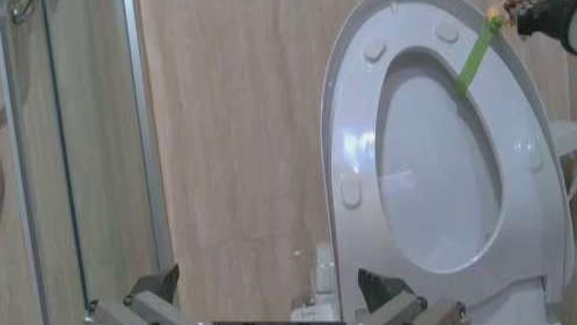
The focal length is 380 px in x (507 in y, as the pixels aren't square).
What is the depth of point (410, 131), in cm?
71.2
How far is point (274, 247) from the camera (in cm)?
102.3
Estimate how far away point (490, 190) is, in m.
0.660
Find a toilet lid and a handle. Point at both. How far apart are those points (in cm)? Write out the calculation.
Toilet lid: pixel (445, 185), depth ~ 69.8 cm
Handle: pixel (17, 16), depth ~ 60.7 cm
Offset across the image ~ 77.1 cm
Depth offset = 69.8 - 60.7 = 9.1 cm
Straight-line distance = sqrt(offset across the image**2 + depth offset**2) = sqrt(77.1**2 + 9.1**2) = 77.6 cm
